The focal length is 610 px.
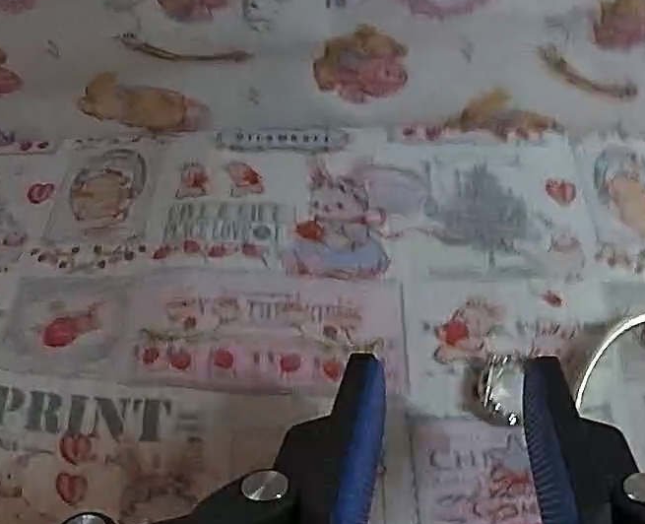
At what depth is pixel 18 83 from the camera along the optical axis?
0.18m

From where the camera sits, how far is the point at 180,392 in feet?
0.48

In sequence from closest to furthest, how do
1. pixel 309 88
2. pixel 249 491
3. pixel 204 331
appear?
pixel 249 491
pixel 204 331
pixel 309 88

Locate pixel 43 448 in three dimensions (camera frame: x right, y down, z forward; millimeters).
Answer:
(-73, 48, 138)

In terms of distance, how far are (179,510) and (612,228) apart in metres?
0.15

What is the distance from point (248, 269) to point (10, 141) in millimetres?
116

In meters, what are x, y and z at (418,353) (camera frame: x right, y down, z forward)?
(0.024, 0.024, 0.153)

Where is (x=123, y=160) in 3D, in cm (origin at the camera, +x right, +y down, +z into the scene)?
(-6.8, -3.3, 19.6)

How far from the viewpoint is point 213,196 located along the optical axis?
0.18 m

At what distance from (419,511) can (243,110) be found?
0.437 ft

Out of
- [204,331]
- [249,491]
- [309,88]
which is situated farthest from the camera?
[309,88]

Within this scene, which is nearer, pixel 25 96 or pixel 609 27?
pixel 609 27

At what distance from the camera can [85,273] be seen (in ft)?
0.56

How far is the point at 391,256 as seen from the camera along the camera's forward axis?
0.559 feet

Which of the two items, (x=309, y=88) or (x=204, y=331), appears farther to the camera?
(x=309, y=88)

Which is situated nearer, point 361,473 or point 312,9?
point 361,473

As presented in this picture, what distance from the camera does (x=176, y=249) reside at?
0.566 feet

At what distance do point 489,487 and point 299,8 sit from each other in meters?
0.14

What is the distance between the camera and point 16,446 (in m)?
0.14

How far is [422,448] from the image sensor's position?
0.455 ft

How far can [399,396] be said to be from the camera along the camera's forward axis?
0.480 ft

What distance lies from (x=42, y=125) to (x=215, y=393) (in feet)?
0.40

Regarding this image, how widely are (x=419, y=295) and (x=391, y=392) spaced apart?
0.03 meters
